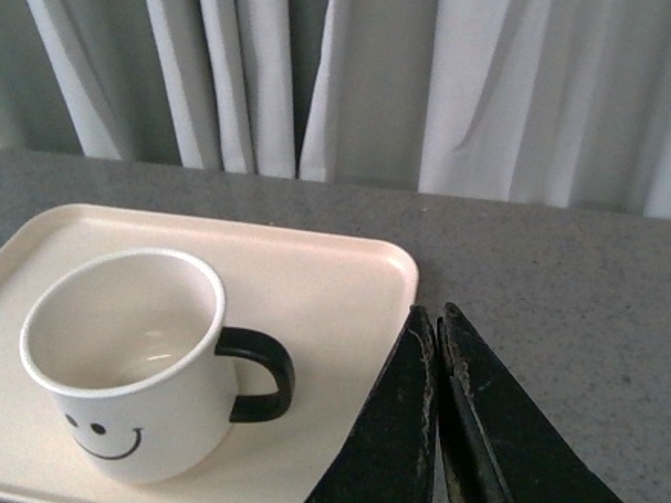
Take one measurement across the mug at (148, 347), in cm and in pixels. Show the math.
Actual span ≈ 11.9 cm
Edges: (92, 260), (213, 448)
Span in the image = √((213 - 92)² + (448 - 260)²) = 224 px
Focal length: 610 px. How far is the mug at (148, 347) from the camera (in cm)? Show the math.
Depth = focal length × actual span / span in the image = 610 × 11.9 / 224 = 32.4 cm
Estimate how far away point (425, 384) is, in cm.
7.8
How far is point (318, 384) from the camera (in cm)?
37.0
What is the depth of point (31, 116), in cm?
59.5
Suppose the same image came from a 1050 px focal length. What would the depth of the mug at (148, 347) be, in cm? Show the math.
Depth = focal length × actual span / span in the image = 1050 × 11.9 / 224 = 55.8 cm
